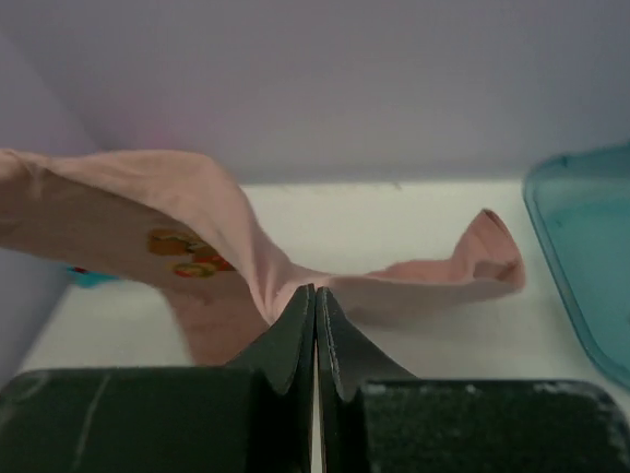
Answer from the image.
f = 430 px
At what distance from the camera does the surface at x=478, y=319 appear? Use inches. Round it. 23
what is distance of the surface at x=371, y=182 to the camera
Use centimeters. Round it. 80
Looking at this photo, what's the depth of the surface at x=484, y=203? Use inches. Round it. 28
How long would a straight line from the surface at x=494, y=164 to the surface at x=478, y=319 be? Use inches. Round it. 12
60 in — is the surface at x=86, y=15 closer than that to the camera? yep
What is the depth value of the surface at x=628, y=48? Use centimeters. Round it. 55
